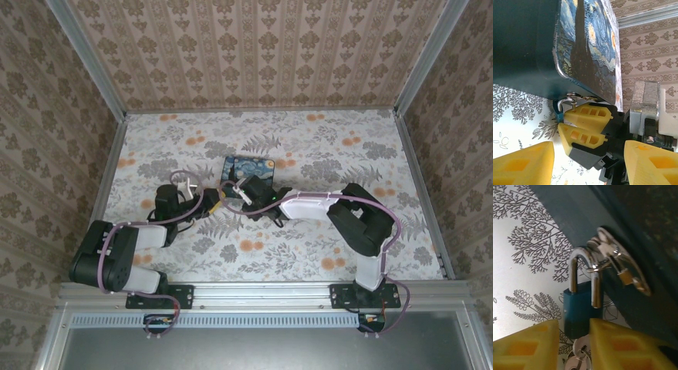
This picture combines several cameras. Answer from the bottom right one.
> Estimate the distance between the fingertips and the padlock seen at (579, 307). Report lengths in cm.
1.3
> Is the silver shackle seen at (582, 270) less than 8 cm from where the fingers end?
Yep
